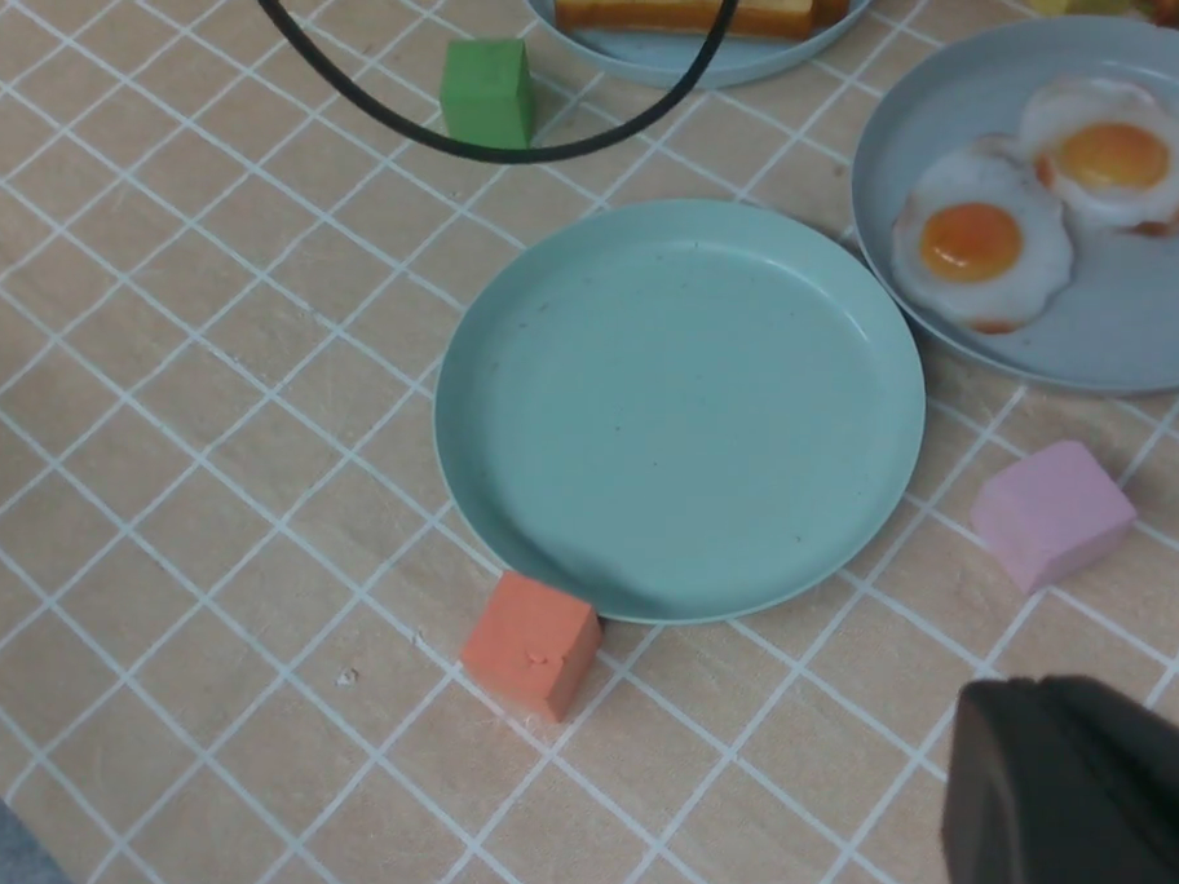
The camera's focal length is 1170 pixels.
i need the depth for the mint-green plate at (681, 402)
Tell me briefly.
Somewhere near 46.7 cm.
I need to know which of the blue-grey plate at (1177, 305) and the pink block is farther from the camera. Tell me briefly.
the blue-grey plate
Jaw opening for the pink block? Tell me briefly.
Probably around 4.5 cm.
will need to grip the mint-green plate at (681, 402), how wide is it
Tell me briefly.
It measures about 18.7 cm.
